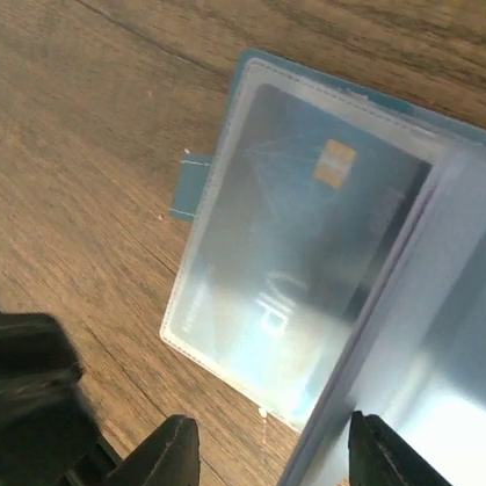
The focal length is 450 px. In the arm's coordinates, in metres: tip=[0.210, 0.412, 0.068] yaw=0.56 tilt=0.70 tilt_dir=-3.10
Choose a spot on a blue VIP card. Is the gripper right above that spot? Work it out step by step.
Blue VIP card: pixel (316, 180)
Spot straight below the gripper: (375, 376)
Gap right in the picture ≈ -0.008 m
Gap up in the picture ≈ 0.057 m
Picture right, in the arm's axes = (cos(yaw), sin(yaw)) = (cos(0.56), sin(0.56)) = (0.847, 0.531)
Picture up, in the arm's axes = (-sin(yaw), cos(yaw)) = (-0.531, 0.847)
Move = gap right × picture right + gap up × picture up = -0.008 × (0.847, 0.531) + 0.057 × (-0.531, 0.847) = (-0.037, 0.044) m
Goal = tip + move = (0.210, 0.412) + (-0.037, 0.044) = (0.173, 0.456) m
Length of the move = √((-0.037)² + 0.044²) = 0.057 m
Lined up (within 0.02 m)? 0.057 ≥ 0.02, so no
